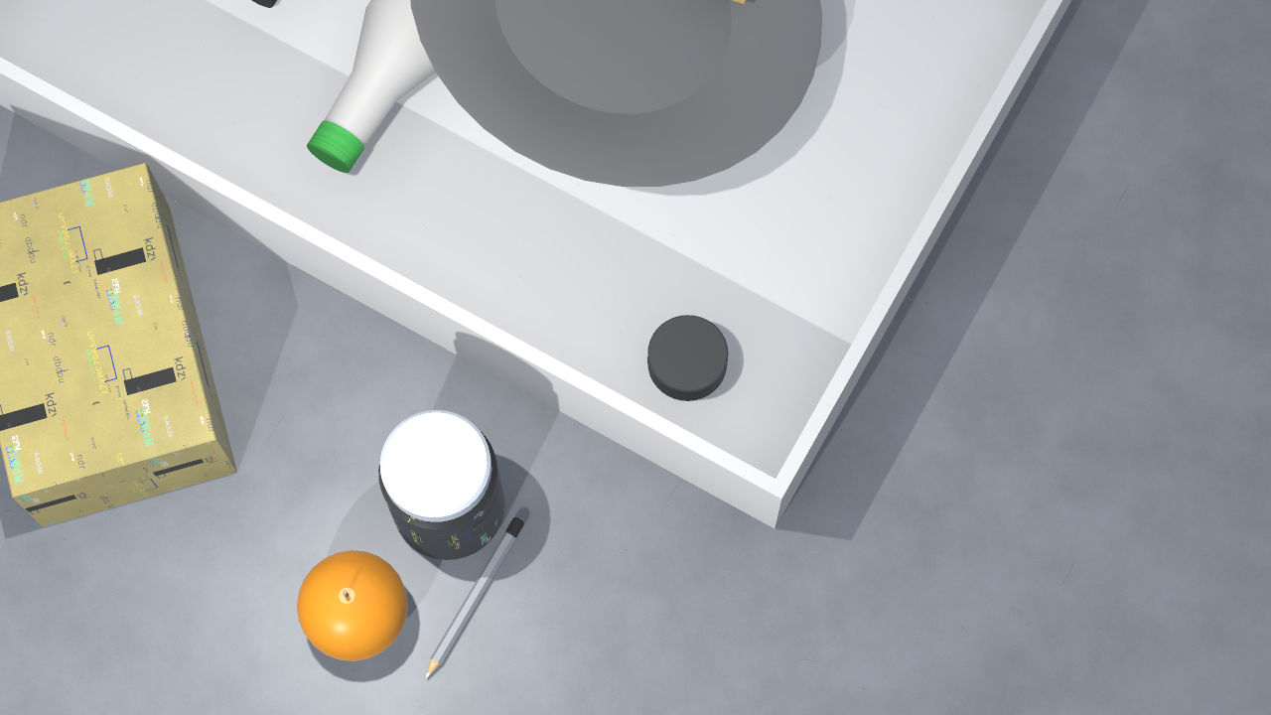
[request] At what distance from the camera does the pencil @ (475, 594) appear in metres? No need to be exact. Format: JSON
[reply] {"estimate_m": 1.4}
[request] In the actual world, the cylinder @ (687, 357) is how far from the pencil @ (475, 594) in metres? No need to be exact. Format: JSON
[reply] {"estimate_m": 0.2}
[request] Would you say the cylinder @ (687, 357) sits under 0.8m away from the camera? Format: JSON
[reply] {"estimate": false}
